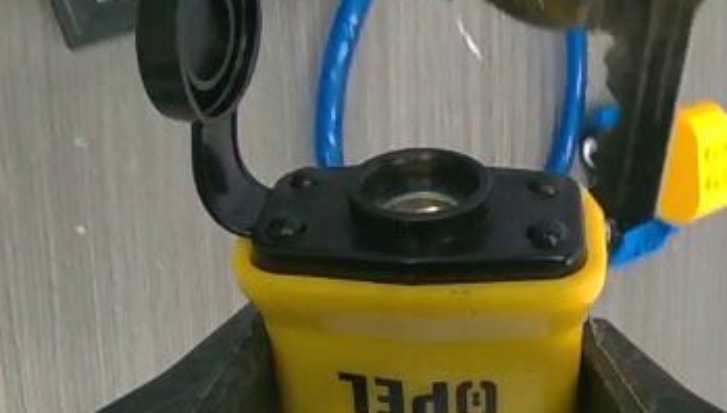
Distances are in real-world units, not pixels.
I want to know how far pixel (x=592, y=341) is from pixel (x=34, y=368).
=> Estimated: 29.6 cm.
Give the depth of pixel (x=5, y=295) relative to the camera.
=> It's roughly 35.6 cm from the lens.
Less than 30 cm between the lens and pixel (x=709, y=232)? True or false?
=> false
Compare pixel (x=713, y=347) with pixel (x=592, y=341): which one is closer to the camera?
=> Pixel (x=592, y=341) is in front.
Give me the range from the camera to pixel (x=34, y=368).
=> Approximately 36.6 cm.
